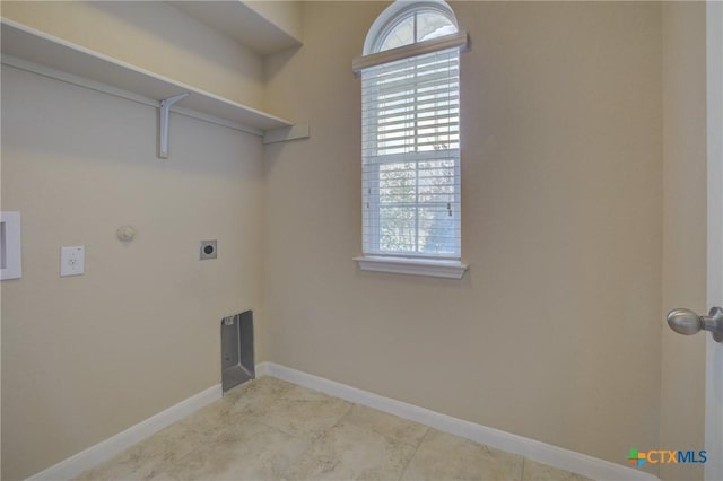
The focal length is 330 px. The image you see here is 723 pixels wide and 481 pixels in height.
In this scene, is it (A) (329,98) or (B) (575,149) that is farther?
(A) (329,98)

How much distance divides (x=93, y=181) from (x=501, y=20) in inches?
82.0

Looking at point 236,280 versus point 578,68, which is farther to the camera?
point 236,280

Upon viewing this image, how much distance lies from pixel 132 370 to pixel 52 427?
1.12 ft

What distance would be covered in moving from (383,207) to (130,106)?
1.41m

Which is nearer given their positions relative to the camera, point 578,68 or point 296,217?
point 578,68

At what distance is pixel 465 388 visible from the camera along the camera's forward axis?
1.74 meters

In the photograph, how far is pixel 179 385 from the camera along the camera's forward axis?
6.22 feet

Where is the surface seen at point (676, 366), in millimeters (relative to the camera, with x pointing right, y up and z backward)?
(1149, -460, -1194)

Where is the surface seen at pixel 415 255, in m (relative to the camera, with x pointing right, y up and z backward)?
(0.31, -0.09, -1.88)

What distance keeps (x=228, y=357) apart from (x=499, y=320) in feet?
5.95

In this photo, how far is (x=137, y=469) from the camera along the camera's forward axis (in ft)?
4.93

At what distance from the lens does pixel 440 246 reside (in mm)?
1816

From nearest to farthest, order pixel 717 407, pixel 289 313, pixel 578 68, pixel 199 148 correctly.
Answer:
pixel 717 407 → pixel 578 68 → pixel 199 148 → pixel 289 313

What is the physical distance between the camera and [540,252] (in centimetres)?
154

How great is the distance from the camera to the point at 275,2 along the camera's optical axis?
2.01 m

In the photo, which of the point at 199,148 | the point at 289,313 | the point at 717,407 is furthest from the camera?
the point at 289,313

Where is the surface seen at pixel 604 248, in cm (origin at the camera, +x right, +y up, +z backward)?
(106, -4, -142)

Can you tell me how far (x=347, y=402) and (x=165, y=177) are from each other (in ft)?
5.62

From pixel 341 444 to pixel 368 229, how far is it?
3.87 ft

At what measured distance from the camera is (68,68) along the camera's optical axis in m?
1.36

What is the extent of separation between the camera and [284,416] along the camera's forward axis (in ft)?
6.32

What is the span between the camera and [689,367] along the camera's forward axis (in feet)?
3.47
